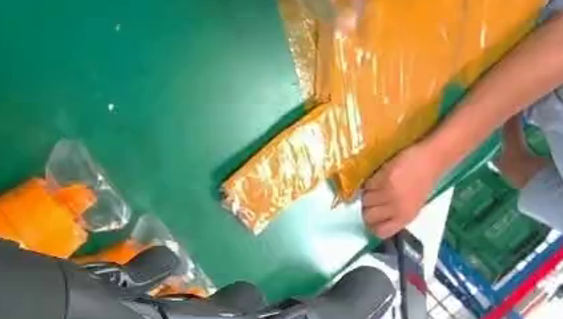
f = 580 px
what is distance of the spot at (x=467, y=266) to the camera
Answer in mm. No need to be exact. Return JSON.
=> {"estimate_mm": 2207}
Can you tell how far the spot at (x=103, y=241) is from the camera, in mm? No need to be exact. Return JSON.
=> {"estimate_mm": 422}
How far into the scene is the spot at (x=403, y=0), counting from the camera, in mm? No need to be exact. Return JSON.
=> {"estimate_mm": 453}
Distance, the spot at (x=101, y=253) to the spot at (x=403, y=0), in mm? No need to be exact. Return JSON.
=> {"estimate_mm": 302}
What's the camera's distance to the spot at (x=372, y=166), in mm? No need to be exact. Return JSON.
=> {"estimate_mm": 632}
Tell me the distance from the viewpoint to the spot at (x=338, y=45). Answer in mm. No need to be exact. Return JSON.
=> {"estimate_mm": 447}
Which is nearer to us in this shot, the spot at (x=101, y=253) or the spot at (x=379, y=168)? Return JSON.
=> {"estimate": "spot at (x=101, y=253)"}
